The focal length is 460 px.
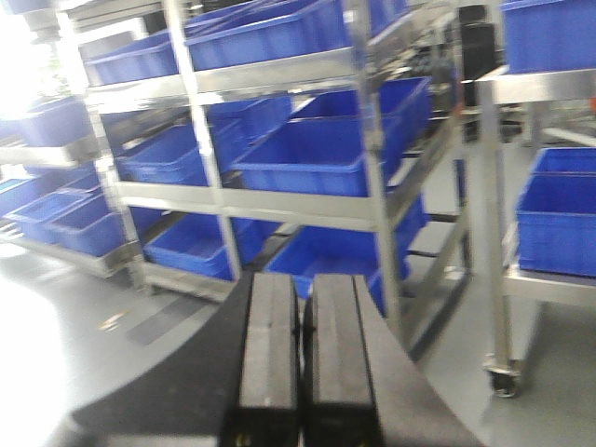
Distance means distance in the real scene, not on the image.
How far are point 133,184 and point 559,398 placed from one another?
1.687m

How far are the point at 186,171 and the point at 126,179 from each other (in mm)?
423

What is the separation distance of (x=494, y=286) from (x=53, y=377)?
5.143 ft

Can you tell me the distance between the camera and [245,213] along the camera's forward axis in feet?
5.287

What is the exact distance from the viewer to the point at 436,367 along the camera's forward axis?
1.456 metres

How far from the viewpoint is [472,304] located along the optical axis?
5.719ft

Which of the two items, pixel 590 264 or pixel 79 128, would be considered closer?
pixel 590 264

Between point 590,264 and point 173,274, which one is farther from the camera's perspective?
point 173,274

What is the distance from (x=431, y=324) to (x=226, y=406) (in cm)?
173.7

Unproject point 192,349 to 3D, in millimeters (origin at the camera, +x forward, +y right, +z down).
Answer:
(81, -17, 26)

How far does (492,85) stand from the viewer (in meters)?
1.032

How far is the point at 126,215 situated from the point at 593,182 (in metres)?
1.791

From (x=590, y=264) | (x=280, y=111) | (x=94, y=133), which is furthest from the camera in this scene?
(x=280, y=111)

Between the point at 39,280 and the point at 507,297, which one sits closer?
the point at 507,297

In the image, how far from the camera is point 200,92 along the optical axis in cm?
153.3

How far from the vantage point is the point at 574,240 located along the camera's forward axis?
1.124m

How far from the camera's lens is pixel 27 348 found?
194.7 centimetres

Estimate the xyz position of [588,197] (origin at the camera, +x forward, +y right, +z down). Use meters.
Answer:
(1.346, 0.874, -0.011)

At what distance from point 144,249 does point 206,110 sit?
0.807 meters

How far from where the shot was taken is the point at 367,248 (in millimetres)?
1728

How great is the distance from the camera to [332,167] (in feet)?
4.239

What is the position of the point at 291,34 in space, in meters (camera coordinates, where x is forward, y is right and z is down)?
(1.246, 0.009, -0.451)

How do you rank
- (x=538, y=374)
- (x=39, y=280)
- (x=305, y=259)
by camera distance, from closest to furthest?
(x=538, y=374) → (x=305, y=259) → (x=39, y=280)
